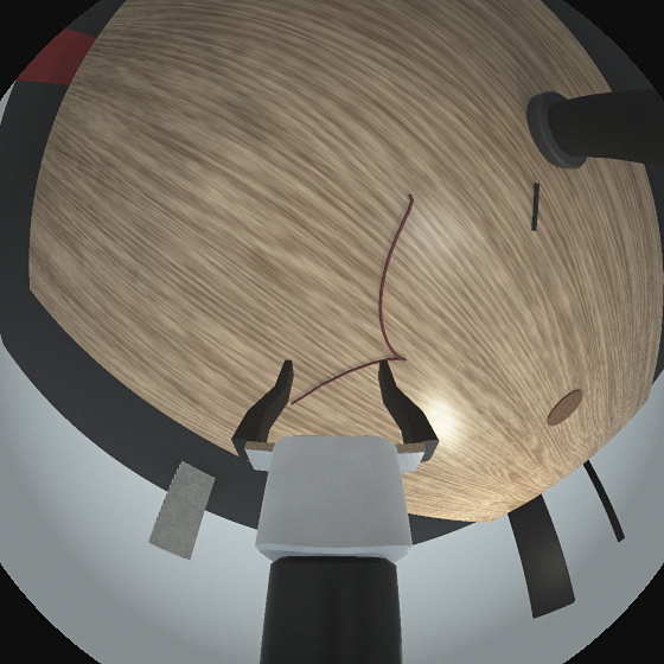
Query: how far behind the surface at column 180, row 305, depth-wise, is the coaster near column 564, row 408? No need to be exact.
Result: 79 mm.
Query: If you measured from the camera, would the surface at column 540, row 436 or the surface at column 117, row 407 be closer?
Result: The surface at column 540, row 436.
Query: Please report the distance between the lens and the surface at column 265, row 149. No need to be exact.
Result: 175 mm.
